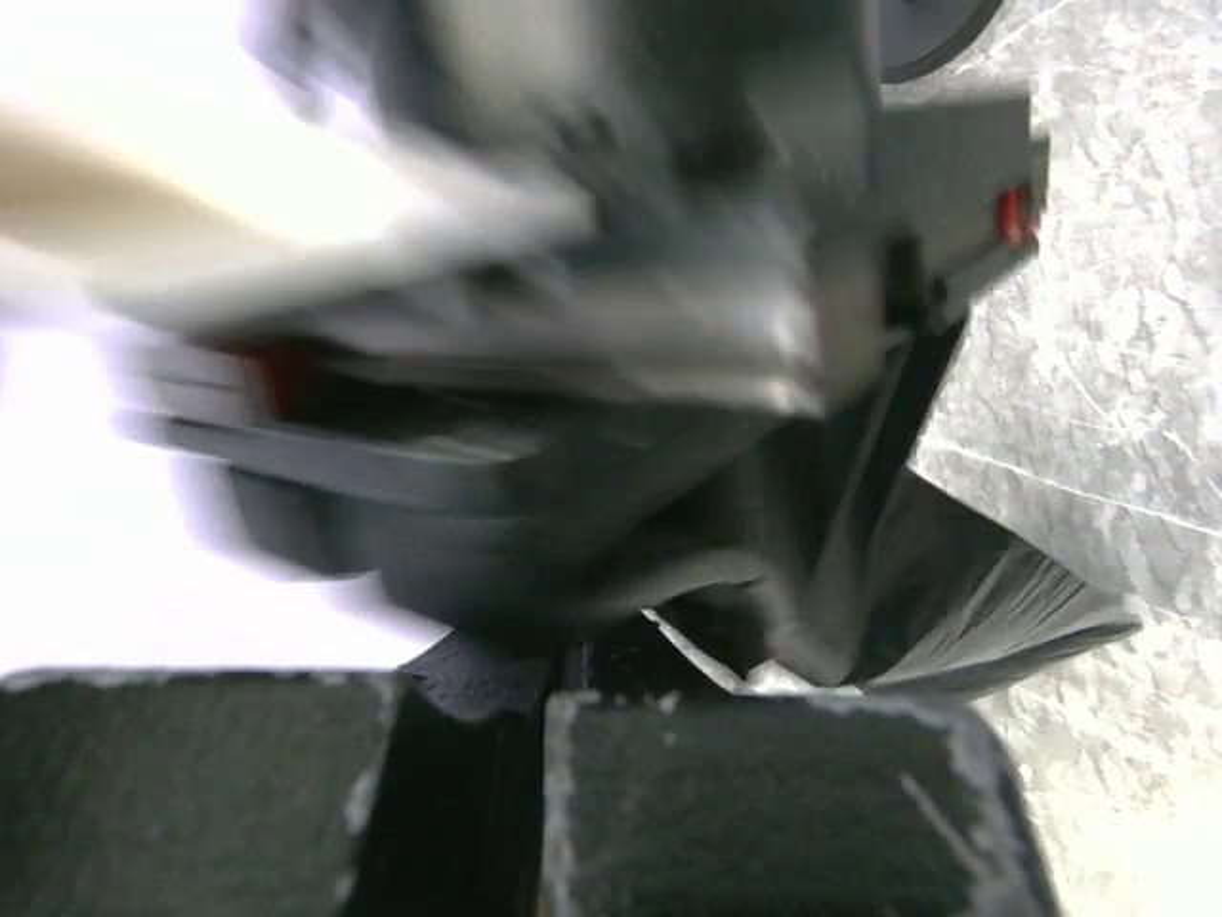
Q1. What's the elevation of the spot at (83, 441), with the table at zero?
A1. roughly 13.3 in

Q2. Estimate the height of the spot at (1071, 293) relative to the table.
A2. roughly 0.0 in

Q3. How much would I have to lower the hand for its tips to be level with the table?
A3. roughly 12.8 in

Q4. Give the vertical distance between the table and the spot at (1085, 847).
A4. roughly 0.0 in

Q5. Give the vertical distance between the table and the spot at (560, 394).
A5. roughly 15.5 in

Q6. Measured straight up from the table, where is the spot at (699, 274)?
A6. roughly 15.6 in

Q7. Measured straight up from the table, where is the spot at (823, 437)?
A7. roughly 13.0 in

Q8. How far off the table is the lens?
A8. roughly 16.8 in

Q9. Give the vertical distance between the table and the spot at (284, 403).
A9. roughly 16.0 in

